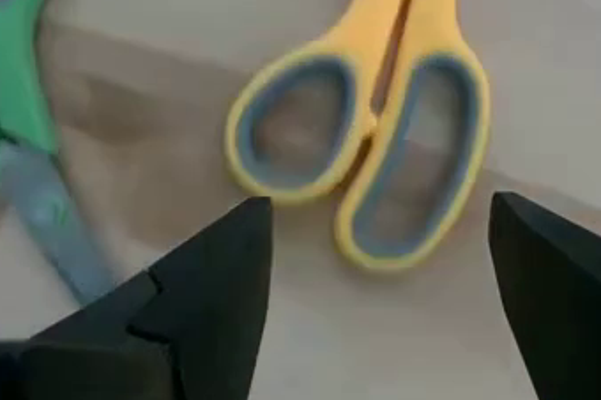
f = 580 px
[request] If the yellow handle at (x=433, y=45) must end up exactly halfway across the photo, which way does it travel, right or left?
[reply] left
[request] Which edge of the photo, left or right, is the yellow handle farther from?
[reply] left
